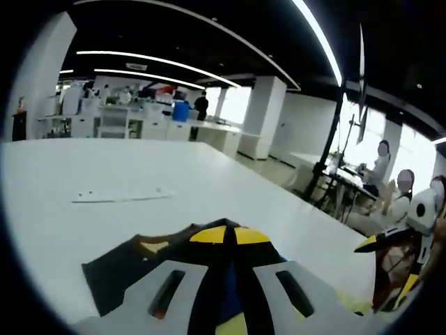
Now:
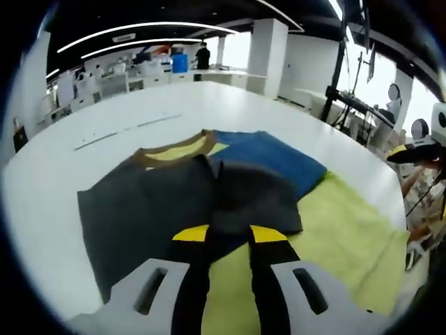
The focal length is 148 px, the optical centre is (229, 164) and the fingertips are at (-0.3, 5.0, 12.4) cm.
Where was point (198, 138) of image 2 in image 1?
[187, 233]
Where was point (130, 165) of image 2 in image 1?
[130, 249]
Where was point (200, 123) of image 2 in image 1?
[190, 211]
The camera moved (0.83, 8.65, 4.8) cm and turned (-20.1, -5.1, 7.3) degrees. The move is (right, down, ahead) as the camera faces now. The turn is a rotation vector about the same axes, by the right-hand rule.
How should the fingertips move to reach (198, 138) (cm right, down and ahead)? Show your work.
In image 1: (187, 233)
Lens distortion: too large to triangulate
Depth ≈ 24.5 cm
Right of the camera = (x - centre x) · depth / focal length = (198 - 229) · 24.5 / 148 = -5.1 cm
Down from the camera = (y - centre y) · depth / focal length = (138 - 164) · 24.5 / 148 = -4.3 cm
Offset = (right, down, depth) - fingertips = (-5.1, -4.3, 24.5) - (-0.3, 5.0, 12.4) = (-4.8, -9.3, 12.1) cm
Would the fingertips close on that exact spot? no
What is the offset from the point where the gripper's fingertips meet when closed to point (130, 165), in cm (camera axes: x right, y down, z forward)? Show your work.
In image 1: (130, 249)
Lens distortion: too large to triangulate
Depth ≈ 17.3 cm
Right of the camera ≈ -13.7 cm
Down from the camera ≈ 0.1 cm
Offset = (right, down, depth) - fingertips = (-13.7, 0.1, 17.3) - (-0.3, 5.0, 12.4) = (-13.4, -4.9, 4.9) cm
Would the fingertips close on that exact spot? no
